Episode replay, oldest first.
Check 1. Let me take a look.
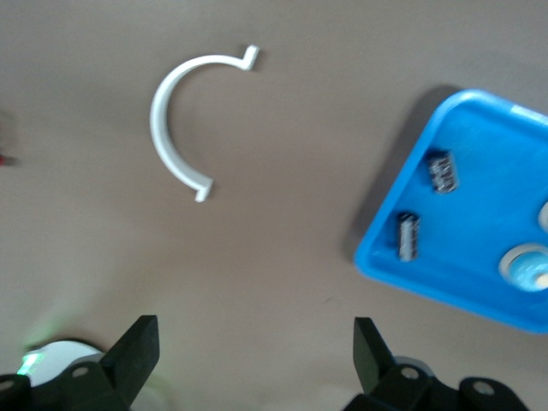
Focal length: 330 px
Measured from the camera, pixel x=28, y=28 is 38.0 centimeters away.
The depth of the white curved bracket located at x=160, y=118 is 39.9 centimeters.
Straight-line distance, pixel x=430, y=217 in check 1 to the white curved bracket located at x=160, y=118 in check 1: 37.0 centimeters.
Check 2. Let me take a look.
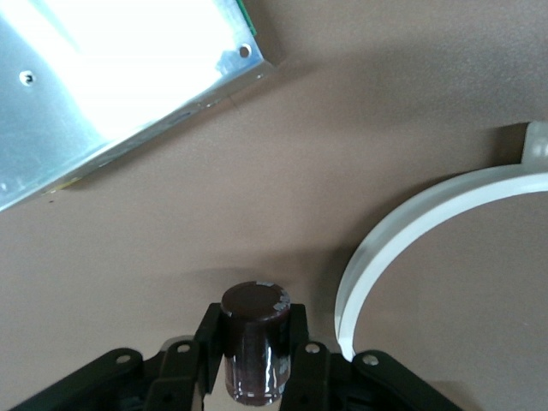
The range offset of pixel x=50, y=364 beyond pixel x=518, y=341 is 4.1 centimeters.
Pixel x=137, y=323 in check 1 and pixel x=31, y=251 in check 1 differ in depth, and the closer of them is pixel x=137, y=323 in check 1.
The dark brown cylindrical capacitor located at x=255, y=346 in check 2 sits 13.6 centimeters from the camera.
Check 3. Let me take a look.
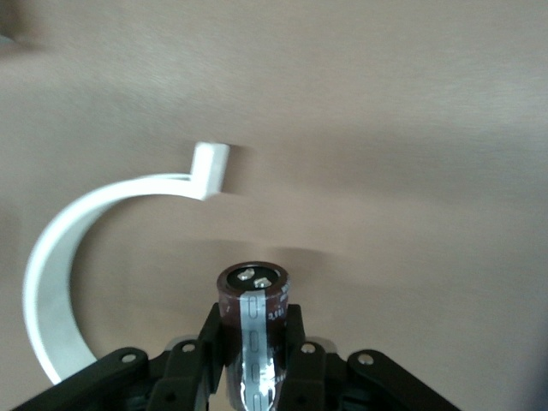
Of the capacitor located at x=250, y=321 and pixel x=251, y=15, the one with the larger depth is pixel x=251, y=15.
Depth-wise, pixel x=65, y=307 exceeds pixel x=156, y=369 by 8.2 centimeters.
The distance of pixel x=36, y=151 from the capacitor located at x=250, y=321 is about 15.0 centimeters.
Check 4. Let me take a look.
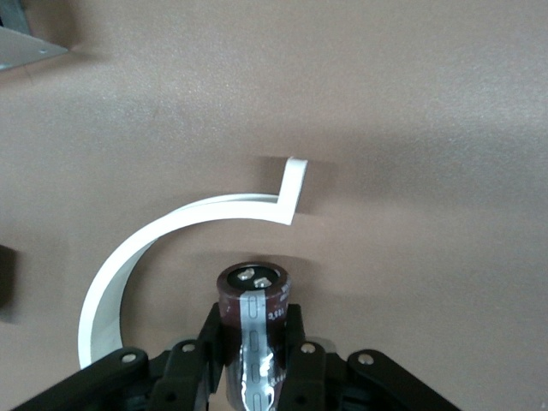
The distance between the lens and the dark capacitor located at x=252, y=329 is 12.9 centimeters.
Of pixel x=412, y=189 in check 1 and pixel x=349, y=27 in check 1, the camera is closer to pixel x=349, y=27 in check 1.
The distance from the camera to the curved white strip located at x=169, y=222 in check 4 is 13.6 centimeters.
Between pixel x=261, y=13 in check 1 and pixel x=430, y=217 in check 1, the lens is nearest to pixel x=261, y=13 in check 1.
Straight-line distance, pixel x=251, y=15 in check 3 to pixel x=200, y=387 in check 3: 15.1 centimeters.
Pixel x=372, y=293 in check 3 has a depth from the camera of 18.0 centimeters.
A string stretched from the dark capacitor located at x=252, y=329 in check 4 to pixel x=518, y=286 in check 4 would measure 12.6 centimeters.
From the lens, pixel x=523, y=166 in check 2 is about 14.0 centimeters away.
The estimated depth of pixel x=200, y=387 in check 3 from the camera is 9.8 centimeters.
